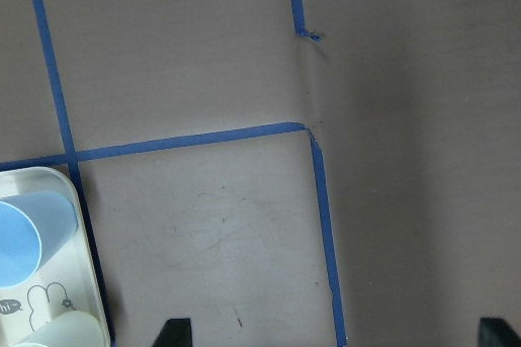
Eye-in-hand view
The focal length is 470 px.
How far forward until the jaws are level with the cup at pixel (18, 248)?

Approximately 28.2 cm.

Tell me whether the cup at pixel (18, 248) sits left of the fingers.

yes

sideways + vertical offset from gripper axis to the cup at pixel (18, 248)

Left: 28.8 cm; down: 6.1 cm.

